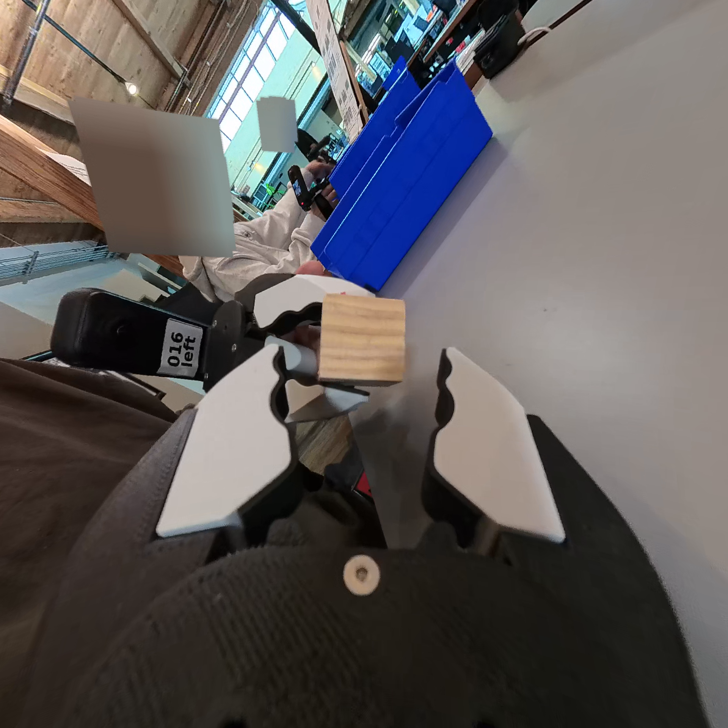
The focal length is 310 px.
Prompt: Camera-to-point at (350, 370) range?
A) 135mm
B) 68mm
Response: A

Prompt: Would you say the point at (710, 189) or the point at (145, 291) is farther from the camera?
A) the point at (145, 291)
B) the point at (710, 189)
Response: A

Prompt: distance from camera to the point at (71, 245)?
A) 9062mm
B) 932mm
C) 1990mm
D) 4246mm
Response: D

